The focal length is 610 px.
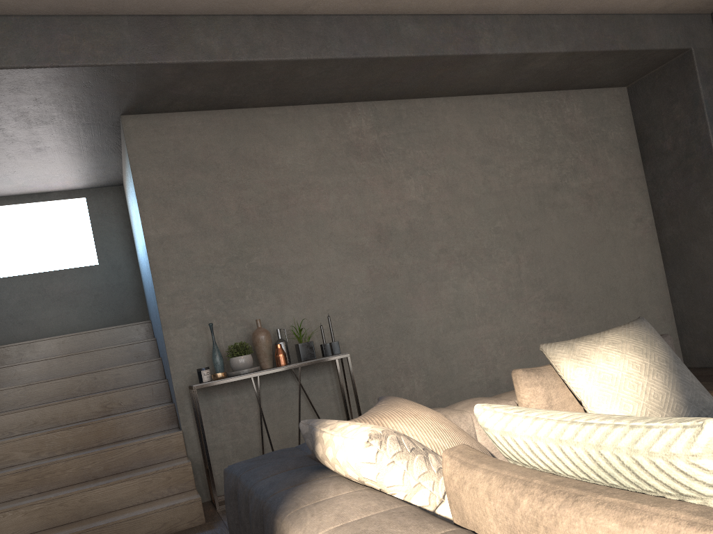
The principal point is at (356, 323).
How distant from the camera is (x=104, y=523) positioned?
3.50 metres

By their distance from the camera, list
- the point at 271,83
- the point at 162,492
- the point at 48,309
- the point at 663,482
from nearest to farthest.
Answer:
the point at 663,482 < the point at 162,492 < the point at 271,83 < the point at 48,309

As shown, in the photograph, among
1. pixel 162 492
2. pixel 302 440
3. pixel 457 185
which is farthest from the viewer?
pixel 457 185

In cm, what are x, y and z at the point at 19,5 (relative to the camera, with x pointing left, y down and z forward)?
(183, -173, 334)

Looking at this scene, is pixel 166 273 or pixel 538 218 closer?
pixel 166 273

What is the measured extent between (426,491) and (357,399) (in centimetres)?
298

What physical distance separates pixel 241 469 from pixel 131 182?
10.1ft

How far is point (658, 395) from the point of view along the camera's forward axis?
2.21 m

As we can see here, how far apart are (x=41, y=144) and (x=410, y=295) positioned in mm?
2982

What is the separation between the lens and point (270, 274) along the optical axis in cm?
455

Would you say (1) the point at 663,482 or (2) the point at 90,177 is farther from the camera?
(2) the point at 90,177

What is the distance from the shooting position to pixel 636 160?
5866 mm

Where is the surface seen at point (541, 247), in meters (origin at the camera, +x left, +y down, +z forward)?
(-1.63, -0.66, 5.41)

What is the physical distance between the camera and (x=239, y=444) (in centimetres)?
437

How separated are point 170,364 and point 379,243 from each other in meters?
1.85

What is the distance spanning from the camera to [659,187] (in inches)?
227

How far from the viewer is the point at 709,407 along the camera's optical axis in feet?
7.37

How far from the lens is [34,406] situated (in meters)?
4.42

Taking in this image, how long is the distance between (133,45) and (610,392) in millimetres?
3245

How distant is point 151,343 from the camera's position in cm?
526

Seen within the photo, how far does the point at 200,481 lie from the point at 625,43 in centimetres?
472

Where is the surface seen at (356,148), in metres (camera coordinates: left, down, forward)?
(0.00, -1.39, 4.88)

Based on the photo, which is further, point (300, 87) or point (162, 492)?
point (300, 87)
